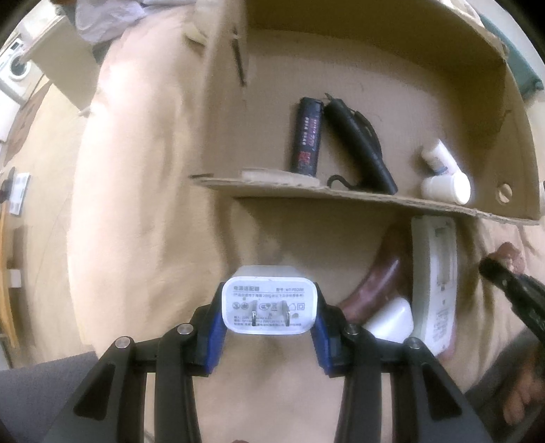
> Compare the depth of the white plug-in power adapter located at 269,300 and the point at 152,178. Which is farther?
The point at 152,178
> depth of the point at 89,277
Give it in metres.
0.133 m
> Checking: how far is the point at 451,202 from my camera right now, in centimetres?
13.0 cm
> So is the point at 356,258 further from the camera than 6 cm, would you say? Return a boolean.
True
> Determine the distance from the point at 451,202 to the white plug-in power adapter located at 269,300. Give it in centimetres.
16.0 cm
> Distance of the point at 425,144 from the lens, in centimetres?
16.2 cm
